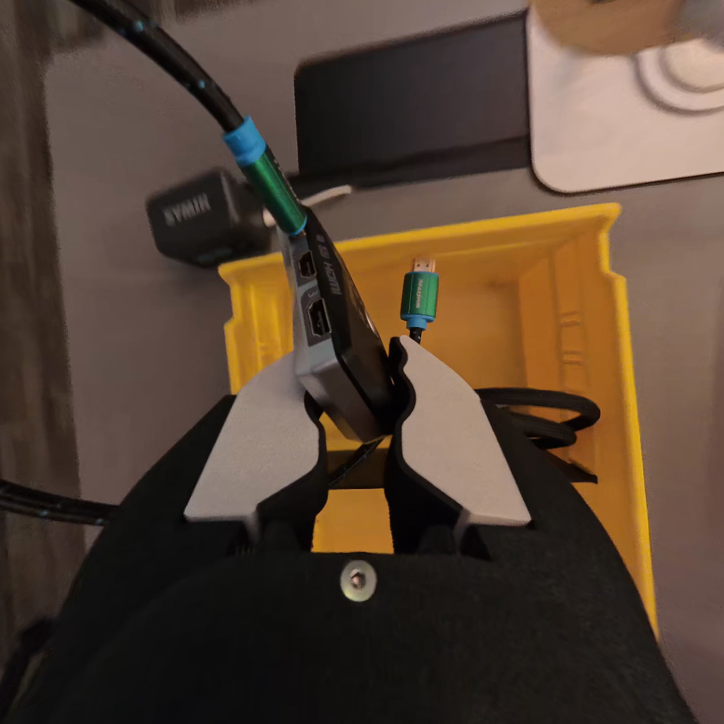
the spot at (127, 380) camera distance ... 32.0 centimetres
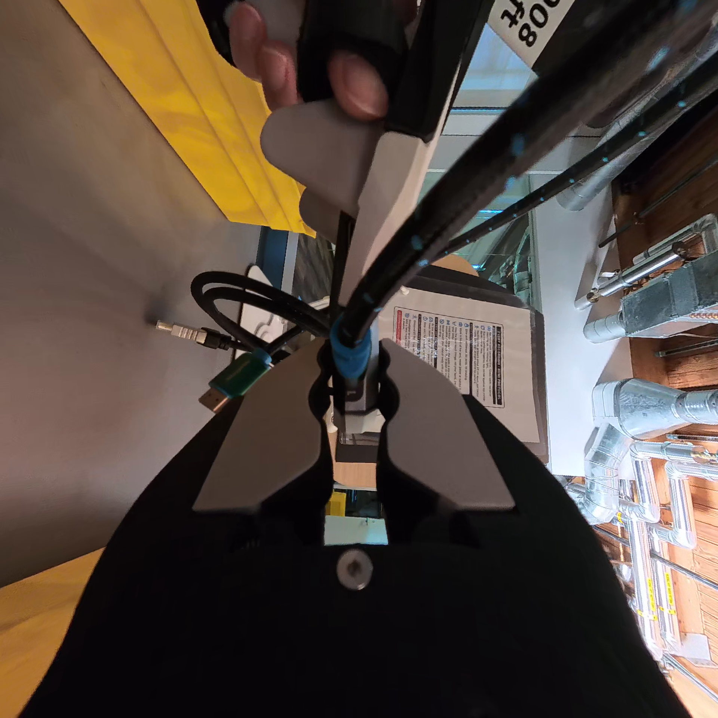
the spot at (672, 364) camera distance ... 261.1 centimetres
